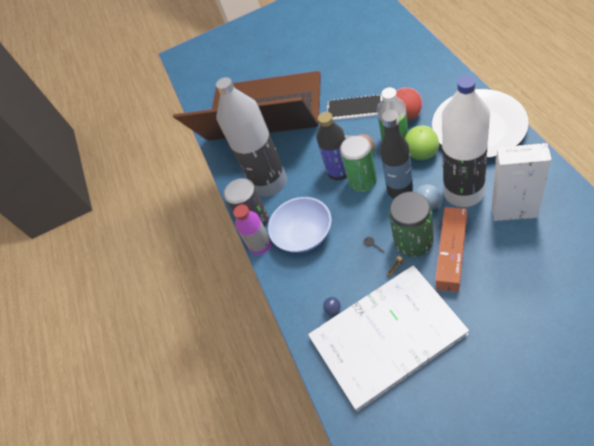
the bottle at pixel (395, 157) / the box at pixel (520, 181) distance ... 24.3 centimetres
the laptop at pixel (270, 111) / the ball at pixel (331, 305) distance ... 47.7 centimetres
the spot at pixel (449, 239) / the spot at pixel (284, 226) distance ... 36.5 centimetres
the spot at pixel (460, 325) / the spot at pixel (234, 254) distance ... 133.6 centimetres
